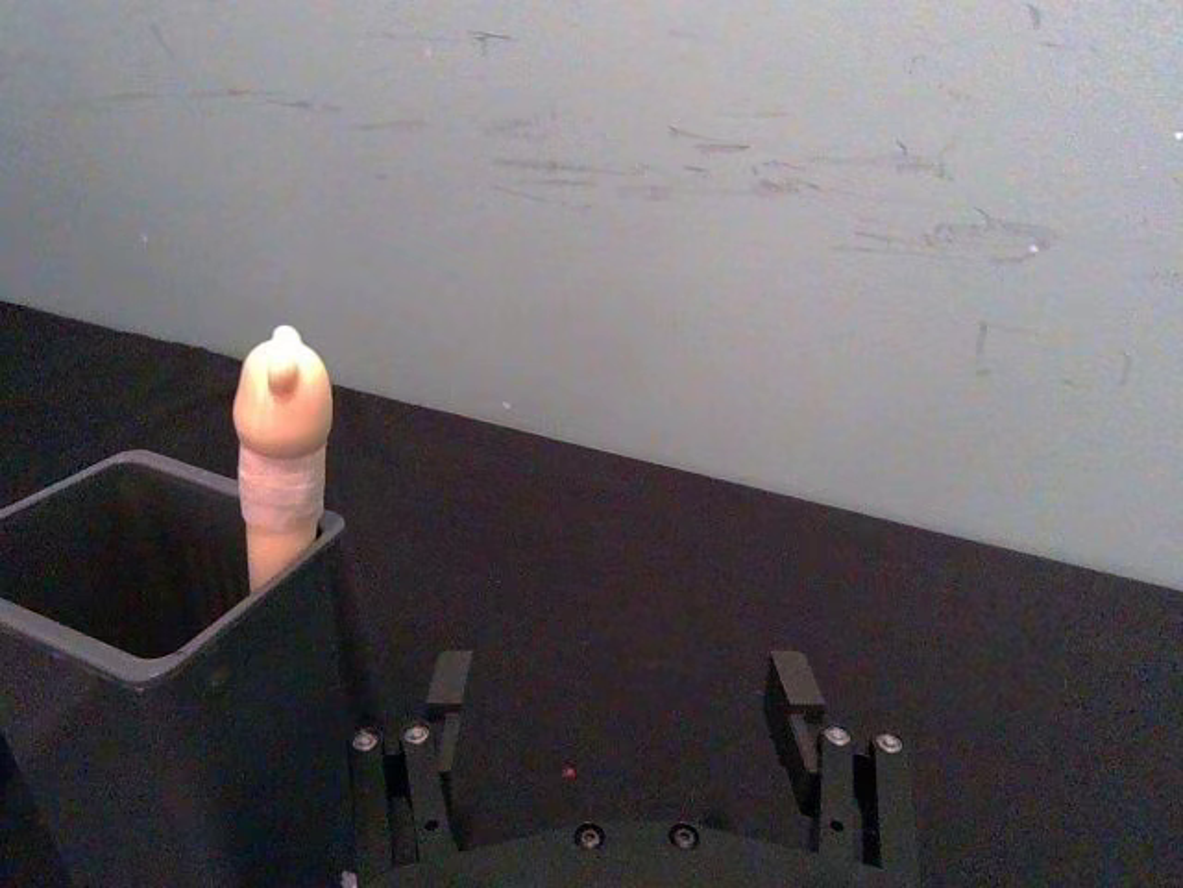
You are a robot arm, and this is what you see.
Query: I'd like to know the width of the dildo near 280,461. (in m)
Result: 0.015 m.
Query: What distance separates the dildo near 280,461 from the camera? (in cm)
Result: 12.9 cm.
